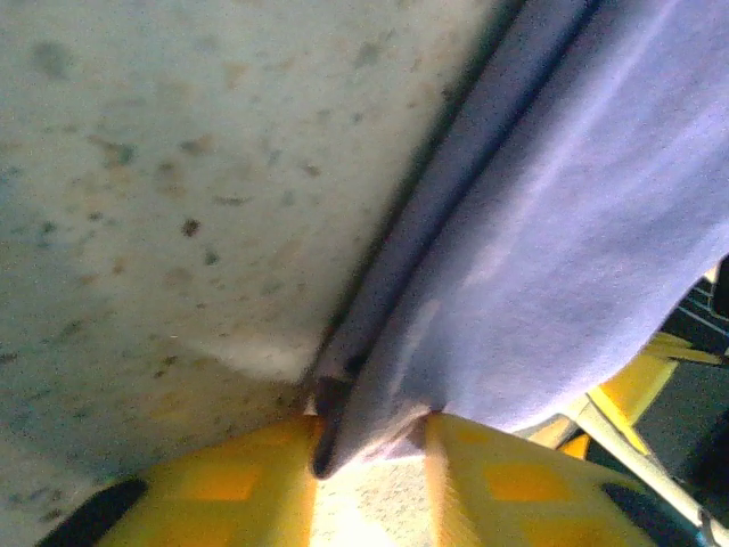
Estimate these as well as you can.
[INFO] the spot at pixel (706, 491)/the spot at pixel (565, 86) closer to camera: the spot at pixel (565, 86)
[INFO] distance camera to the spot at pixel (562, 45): 6.1 cm
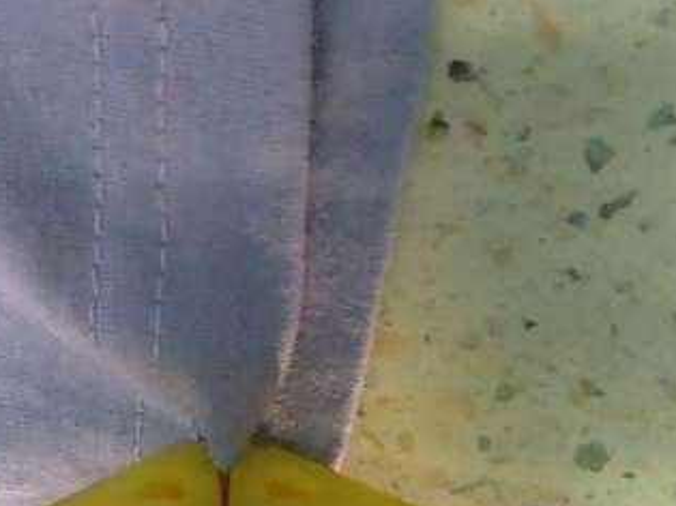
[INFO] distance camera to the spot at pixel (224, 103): 7.4 cm
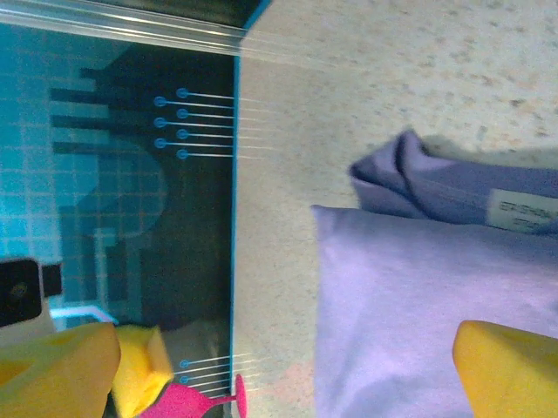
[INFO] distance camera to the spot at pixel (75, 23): 53.6 cm
